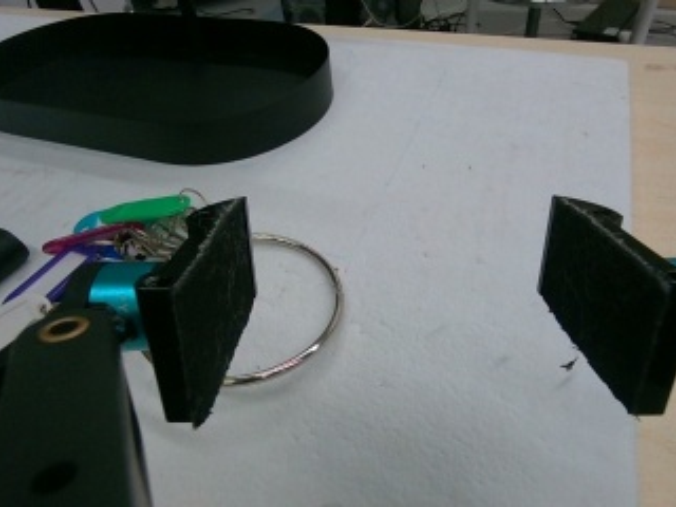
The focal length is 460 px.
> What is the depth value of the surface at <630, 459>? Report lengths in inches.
roughly 5in
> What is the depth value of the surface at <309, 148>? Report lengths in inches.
roughly 11in
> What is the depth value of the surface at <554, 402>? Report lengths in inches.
roughly 6in
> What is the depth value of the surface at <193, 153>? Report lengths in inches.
roughly 11in
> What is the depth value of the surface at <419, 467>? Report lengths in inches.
roughly 6in
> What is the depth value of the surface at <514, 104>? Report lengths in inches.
roughly 12in
